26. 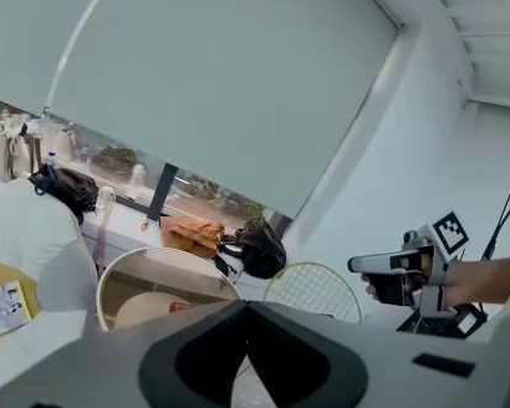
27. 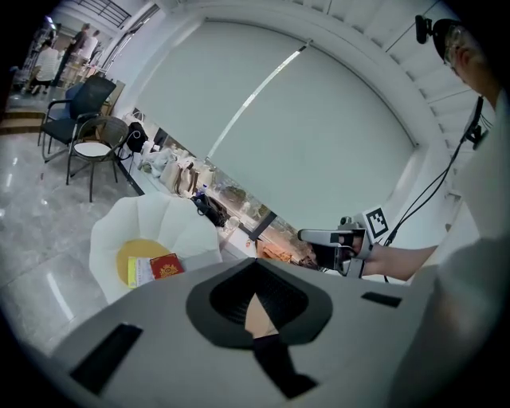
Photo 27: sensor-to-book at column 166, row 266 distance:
57.1 cm
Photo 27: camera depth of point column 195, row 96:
96.2 cm
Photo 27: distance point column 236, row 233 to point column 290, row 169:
79.8 cm
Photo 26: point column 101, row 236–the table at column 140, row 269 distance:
29.9 cm
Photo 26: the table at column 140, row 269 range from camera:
79.3 cm
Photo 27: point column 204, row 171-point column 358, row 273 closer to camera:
point column 358, row 273
